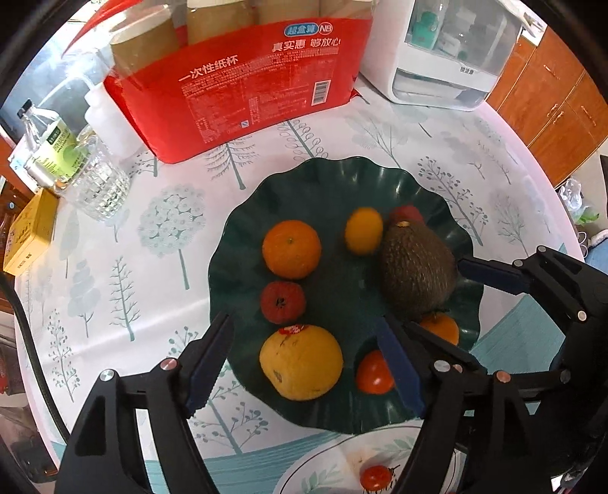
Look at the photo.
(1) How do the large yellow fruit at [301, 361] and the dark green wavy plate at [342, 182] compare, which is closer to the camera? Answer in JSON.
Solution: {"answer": "large yellow fruit"}
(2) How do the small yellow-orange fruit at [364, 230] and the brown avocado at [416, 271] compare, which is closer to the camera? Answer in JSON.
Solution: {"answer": "brown avocado"}
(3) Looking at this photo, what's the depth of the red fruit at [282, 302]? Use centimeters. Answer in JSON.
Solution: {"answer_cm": 16.3}
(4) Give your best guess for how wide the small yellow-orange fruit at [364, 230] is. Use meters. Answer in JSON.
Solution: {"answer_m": 0.030}
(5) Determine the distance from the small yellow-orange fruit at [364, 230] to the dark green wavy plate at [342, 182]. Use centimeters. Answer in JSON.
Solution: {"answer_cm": 6.6}
